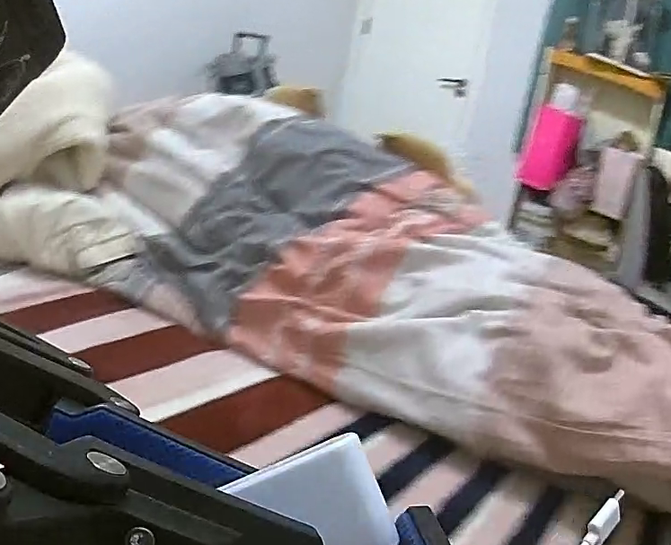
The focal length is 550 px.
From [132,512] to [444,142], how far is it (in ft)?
10.904

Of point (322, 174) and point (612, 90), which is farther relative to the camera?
point (612, 90)

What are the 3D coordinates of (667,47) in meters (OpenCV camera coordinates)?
(1.668, -1.187, 2.236)

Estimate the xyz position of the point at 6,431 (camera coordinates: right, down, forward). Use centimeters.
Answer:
(-4.3, 2.0, 6.1)

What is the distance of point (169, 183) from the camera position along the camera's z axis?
792 mm

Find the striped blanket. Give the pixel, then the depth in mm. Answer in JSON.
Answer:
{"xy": [169, 382], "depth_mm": 563}

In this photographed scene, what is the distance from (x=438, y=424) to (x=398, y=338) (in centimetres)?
10.2

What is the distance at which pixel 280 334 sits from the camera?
64.6cm

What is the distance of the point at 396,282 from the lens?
652 mm

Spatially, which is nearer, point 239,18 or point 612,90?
point 612,90

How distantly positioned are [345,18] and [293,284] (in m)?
3.150

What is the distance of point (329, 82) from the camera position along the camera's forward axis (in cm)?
340.6

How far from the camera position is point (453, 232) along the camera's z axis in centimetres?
76.6

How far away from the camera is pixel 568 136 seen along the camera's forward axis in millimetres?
2434

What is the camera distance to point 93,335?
60.5 cm

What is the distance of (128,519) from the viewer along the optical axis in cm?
6.6

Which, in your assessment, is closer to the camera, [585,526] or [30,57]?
[30,57]

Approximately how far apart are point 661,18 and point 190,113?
2.496m
